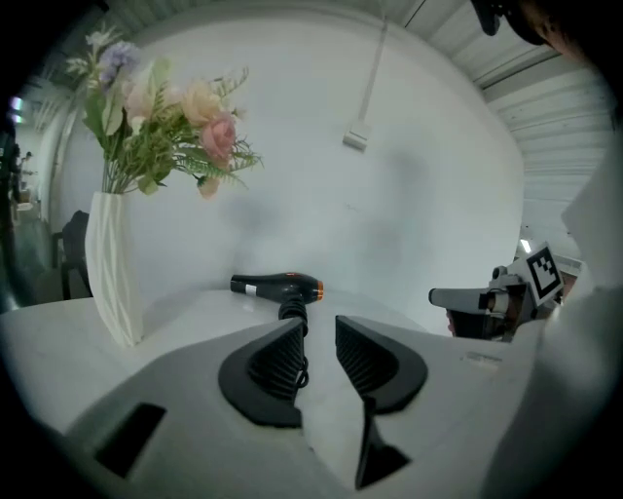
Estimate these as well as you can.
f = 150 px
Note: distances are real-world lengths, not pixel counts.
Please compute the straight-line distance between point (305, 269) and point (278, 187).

approximately 0.309 metres

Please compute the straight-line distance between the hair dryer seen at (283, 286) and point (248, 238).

approximately 0.255 metres

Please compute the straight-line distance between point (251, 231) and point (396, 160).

approximately 0.626 metres

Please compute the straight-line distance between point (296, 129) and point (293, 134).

approximately 0.026 metres

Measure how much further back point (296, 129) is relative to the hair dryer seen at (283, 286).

approximately 0.089 metres

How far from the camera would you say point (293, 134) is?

approximately 0.443 metres

